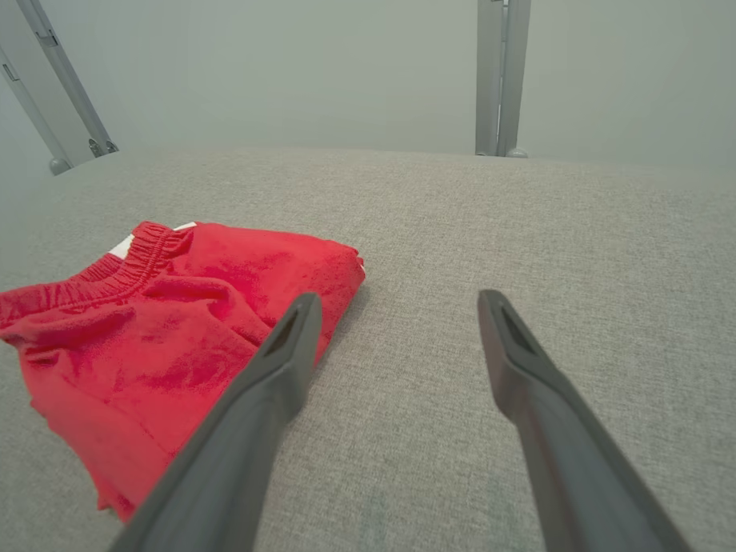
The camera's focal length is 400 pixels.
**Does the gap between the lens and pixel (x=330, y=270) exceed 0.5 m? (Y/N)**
N

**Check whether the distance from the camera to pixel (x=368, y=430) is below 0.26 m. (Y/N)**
Y

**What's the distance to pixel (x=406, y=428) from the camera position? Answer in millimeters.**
175

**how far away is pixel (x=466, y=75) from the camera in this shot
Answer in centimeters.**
58.7

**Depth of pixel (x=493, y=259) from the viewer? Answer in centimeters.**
24.6

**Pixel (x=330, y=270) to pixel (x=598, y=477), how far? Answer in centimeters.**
16.0

